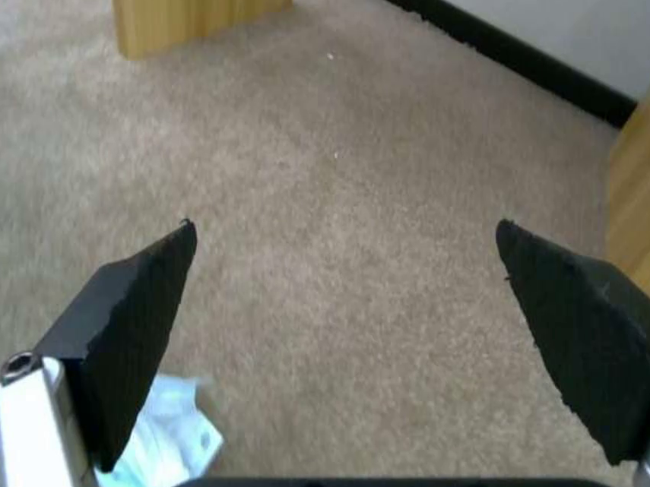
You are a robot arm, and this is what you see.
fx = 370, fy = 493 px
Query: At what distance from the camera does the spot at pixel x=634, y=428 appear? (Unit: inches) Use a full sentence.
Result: The z-distance from the camera to the spot at pixel x=634, y=428 is 2.9 inches.
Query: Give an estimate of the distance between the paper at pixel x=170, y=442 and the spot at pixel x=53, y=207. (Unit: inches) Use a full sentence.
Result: Measured in 3D, the distance from the paper at pixel x=170, y=442 to the spot at pixel x=53, y=207 is 9.3 inches.
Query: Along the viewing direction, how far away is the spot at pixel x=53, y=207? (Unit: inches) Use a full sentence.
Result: The distance from the camera to the spot at pixel x=53, y=207 is 13.5 inches.
